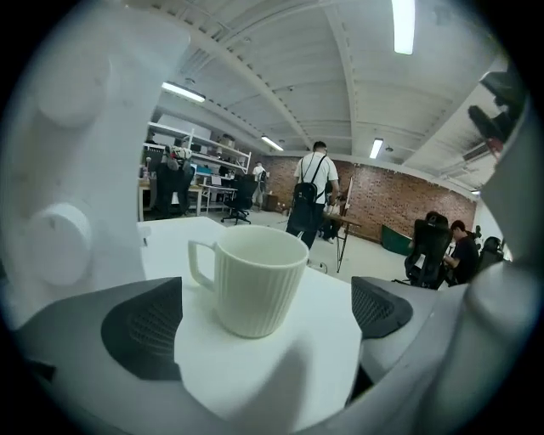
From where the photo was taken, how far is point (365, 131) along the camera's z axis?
8.726 feet

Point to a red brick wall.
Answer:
(399, 200)

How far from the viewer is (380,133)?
246.5 cm

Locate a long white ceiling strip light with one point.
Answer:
[403, 25]

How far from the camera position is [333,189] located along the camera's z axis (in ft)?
4.852

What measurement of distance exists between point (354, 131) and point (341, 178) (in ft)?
6.692

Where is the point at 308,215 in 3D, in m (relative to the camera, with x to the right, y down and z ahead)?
(0.410, -0.024, 1.439)

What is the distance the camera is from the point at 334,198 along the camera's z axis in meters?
1.566

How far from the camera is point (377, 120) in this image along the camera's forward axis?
2.024 meters

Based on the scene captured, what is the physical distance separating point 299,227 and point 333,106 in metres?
2.834

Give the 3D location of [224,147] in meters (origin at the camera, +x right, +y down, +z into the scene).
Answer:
(-1.362, -1.989, 3.272)

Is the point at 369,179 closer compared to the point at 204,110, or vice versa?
the point at 204,110

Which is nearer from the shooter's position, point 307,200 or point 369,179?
point 307,200

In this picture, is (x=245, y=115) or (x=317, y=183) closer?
(x=317, y=183)

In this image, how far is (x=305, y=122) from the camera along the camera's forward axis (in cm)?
316.7

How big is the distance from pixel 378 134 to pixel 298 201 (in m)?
3.442

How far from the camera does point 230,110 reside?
3043 millimetres

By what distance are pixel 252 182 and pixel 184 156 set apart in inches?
71.70

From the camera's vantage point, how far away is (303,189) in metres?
1.432
